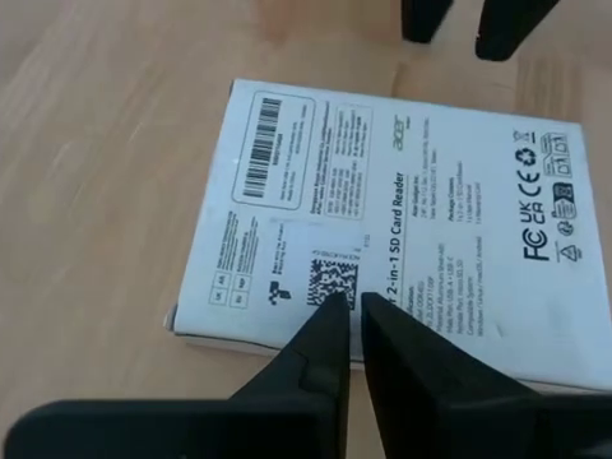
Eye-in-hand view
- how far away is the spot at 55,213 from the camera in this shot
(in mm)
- 103 millimetres or so.
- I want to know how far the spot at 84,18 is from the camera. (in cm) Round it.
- The camera is 12 centimetres from the spot at 84,18.
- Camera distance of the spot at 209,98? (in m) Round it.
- Maybe 0.11 metres.
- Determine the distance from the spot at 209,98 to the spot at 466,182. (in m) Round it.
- It's about 0.07 metres.
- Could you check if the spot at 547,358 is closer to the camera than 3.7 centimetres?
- no
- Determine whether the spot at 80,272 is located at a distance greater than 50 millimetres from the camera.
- yes
